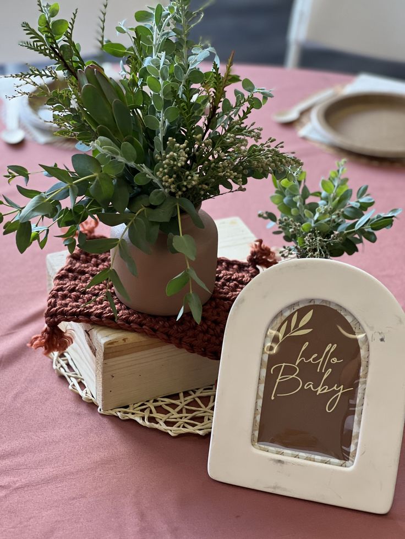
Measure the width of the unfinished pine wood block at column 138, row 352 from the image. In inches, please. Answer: ~7.9 inches.
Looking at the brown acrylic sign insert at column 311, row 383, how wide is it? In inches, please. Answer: ~3.6 inches.
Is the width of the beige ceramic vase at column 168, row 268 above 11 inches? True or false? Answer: False.
